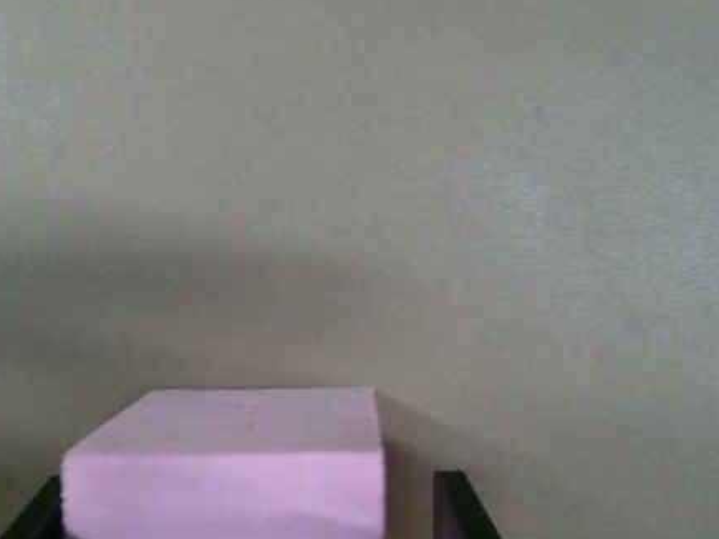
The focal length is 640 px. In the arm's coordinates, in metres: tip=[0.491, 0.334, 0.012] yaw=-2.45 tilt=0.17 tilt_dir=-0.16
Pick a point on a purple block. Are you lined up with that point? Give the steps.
Purple block: at (226, 509)
Going straight down, the gripper lands at: (259, 488)
Gap right in the picture ≈ 0.000 m
Gap up in the picture ≈ 0.009 m, ignoring height (the point only appears below the landing spot because of the viewpoint)
Picture right, in the arm's axes = (cos(yaw), sin(yaw)) = (cos(-2.45), sin(-2.45)) = (-0.770, -0.638)
Picture up, in the arm's axes = (-sin(yaw), cos(yaw)) = (0.638, -0.770)
Move = gap right × picture right + gap up × picture up = 0.000 × (-0.770, -0.638) + 0.009 × (0.638, -0.770) = (0.006, -0.007) m
Target = tip + move = (0.491, 0.334) + (0.006, -0.007) = (0.497, 0.327) m
Length of the move = √(0.006² + (-0.007)²) = 0.009 m
Lined up (within 0.02 m)? 0.009 < 0.02, so yes
